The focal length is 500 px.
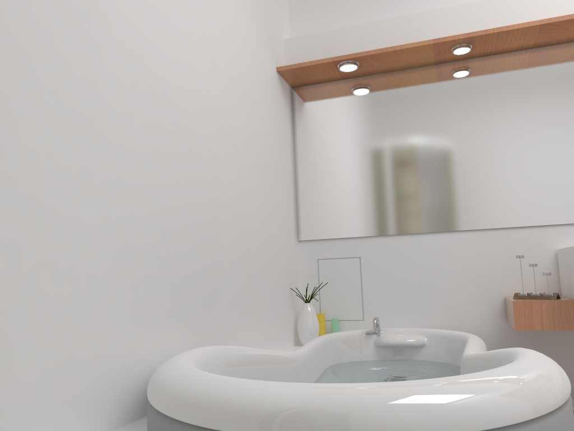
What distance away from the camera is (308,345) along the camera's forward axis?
6.58 ft

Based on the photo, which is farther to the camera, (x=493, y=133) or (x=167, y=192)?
(x=493, y=133)

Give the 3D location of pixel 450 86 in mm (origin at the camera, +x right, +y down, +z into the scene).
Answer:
(855, -671, 2592)

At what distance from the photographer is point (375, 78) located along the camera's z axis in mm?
2726

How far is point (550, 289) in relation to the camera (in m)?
2.36

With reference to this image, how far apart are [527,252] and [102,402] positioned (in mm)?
2032

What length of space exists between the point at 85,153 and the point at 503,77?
83.8 inches

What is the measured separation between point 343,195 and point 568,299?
118 centimetres

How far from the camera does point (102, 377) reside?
119cm

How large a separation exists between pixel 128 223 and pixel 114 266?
13 cm

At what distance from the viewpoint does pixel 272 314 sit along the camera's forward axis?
2306 mm

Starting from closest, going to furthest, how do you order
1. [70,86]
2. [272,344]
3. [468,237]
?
[70,86] < [272,344] < [468,237]

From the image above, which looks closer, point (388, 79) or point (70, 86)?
point (70, 86)

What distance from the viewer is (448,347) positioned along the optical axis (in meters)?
2.26

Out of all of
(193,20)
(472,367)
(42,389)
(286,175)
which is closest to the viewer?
(42,389)

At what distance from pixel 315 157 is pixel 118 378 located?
1.81m

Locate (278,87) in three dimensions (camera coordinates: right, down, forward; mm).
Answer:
(-43, -683, 2651)

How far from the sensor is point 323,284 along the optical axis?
2.71 meters

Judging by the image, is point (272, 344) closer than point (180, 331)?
No

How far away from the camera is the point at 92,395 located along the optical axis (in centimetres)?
115

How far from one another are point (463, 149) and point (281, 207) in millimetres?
979

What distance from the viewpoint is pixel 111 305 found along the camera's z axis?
1241 mm

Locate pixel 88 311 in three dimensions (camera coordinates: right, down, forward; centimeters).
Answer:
(-46, 22, 116)
